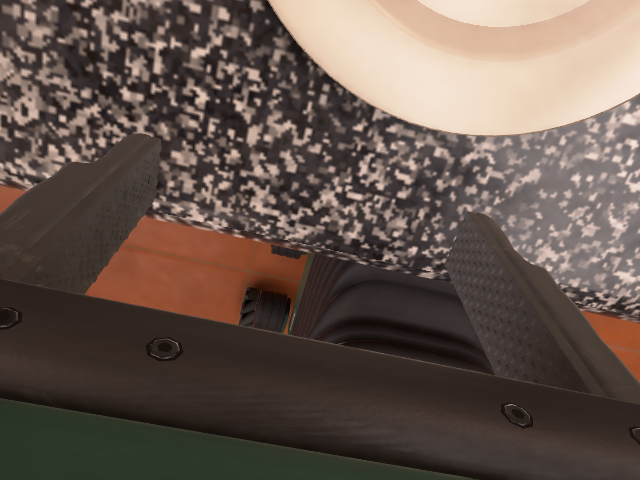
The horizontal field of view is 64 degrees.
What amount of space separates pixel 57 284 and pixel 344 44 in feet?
0.65

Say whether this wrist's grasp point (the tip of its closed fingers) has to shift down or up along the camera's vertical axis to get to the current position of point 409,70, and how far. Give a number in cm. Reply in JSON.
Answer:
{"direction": "up", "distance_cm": 7.6}

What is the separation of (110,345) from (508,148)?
281 millimetres

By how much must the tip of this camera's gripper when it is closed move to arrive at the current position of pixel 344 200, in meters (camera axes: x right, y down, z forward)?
(0.018, -0.012, 0.128)

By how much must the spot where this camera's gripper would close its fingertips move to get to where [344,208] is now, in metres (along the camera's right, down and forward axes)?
(0.018, -0.007, 0.131)

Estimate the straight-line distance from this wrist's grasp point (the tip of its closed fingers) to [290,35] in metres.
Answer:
0.13

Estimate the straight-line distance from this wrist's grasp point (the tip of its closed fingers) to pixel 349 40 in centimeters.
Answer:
11.6

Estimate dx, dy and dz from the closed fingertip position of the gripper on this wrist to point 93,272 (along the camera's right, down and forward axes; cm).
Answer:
(-5.5, 2.1, -5.4)

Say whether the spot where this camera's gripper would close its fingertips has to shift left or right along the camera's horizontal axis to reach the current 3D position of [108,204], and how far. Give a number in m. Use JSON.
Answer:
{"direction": "left", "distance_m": 0.051}

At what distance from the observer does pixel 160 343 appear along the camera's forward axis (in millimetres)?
68

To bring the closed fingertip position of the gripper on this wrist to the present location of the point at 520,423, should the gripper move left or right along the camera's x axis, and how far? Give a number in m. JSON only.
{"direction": "right", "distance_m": 0.031}

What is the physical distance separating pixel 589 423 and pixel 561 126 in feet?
0.78

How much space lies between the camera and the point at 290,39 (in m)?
0.27

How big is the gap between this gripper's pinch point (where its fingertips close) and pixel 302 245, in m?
0.15

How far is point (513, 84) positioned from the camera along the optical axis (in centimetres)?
26.9

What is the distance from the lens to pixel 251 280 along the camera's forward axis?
1.38m

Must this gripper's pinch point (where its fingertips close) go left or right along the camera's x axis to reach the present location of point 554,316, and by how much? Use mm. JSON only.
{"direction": "right", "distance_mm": 62}

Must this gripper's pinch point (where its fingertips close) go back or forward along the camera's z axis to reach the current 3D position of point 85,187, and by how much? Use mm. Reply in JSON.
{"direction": "back", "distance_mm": 60}

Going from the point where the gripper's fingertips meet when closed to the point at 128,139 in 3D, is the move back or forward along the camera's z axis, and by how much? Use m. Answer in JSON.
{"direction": "back", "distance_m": 0.022}

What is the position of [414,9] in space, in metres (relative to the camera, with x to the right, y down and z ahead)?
(0.048, -0.117, 0.259)
